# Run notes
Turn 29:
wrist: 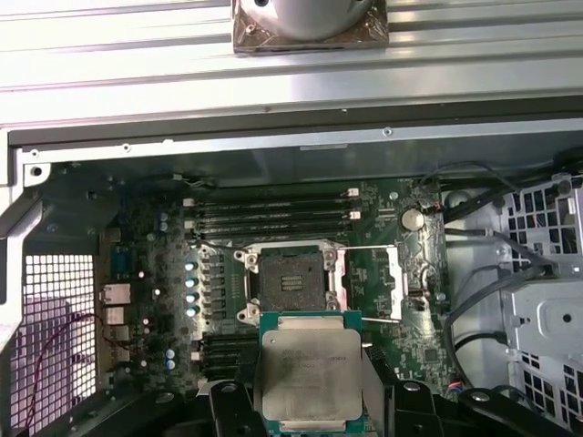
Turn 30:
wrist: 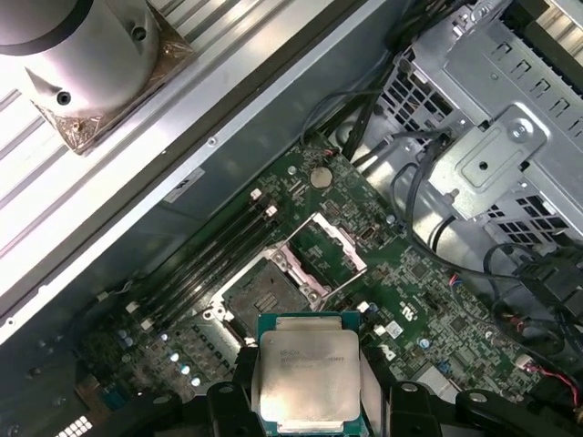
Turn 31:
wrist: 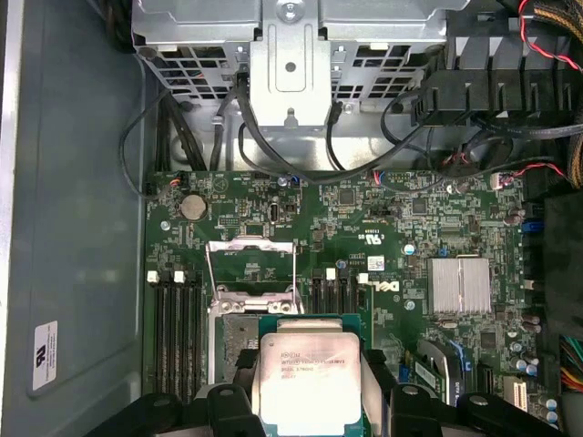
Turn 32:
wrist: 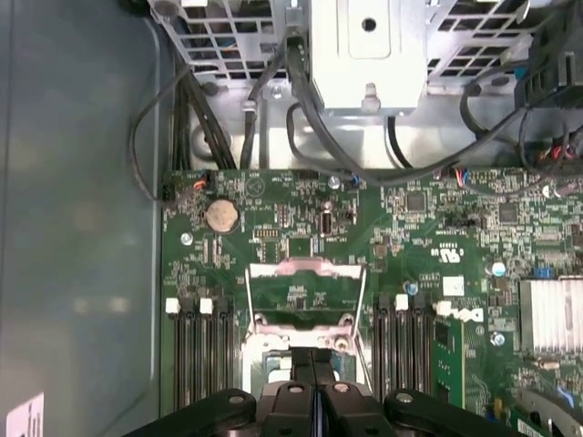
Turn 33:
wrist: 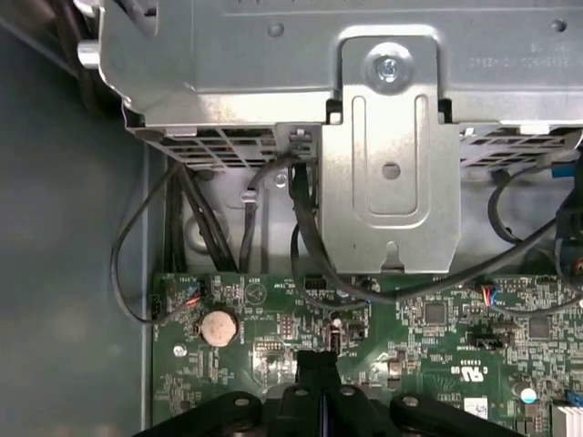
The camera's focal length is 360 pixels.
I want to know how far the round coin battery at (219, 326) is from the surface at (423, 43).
About 0.167 meters
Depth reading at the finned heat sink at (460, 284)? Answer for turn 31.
About 0.277 meters
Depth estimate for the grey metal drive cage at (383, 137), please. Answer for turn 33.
About 0.127 meters
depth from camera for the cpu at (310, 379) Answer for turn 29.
About 0.155 meters
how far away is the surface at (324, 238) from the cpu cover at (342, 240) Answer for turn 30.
About 0.016 meters
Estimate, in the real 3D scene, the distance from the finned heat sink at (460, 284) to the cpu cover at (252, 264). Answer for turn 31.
About 0.162 meters
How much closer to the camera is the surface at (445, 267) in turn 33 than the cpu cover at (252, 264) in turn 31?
0.164 meters
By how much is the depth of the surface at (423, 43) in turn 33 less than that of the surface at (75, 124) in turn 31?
0.072 meters
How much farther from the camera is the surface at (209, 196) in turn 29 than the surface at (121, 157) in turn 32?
0.152 meters
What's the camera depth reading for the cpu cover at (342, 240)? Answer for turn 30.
About 0.329 meters
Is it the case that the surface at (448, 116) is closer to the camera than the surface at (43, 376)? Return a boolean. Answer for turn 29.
True
